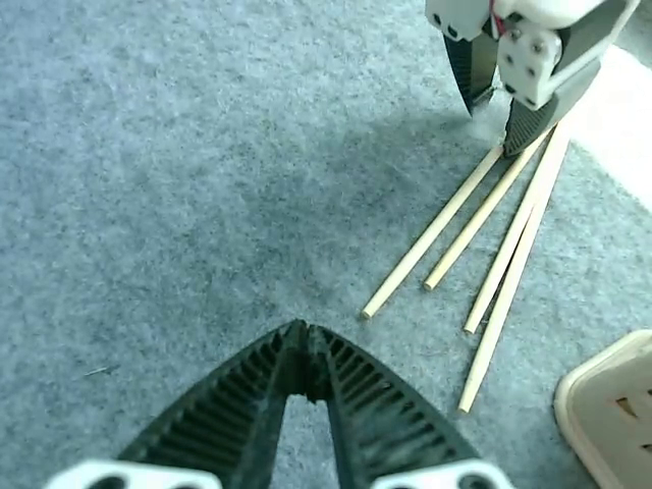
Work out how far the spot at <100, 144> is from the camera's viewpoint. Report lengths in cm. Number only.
21.1
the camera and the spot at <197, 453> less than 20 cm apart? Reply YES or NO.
YES
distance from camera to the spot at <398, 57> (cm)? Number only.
27.1
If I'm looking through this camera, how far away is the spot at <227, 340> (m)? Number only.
0.175
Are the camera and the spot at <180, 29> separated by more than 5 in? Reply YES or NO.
YES
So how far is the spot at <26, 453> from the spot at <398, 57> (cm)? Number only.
25.6
